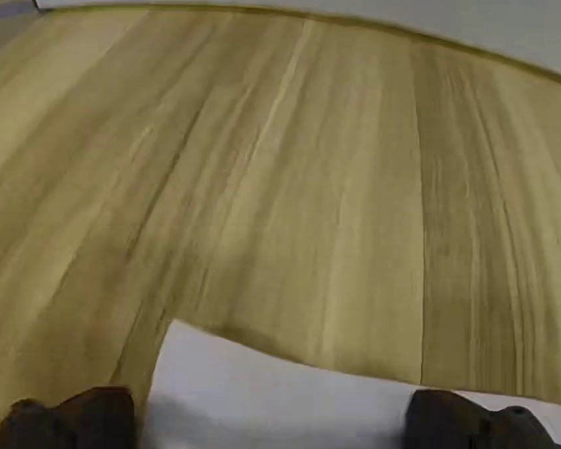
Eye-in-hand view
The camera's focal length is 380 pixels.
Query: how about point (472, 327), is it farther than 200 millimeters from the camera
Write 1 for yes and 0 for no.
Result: 0
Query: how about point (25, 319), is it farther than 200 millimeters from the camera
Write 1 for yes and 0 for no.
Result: 0
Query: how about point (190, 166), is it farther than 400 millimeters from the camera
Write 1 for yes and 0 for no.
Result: 0
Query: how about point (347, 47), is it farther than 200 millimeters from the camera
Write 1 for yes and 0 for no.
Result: 1
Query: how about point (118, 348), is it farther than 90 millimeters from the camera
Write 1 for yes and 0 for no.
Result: 1
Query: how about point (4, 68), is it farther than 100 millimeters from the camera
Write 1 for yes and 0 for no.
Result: 1
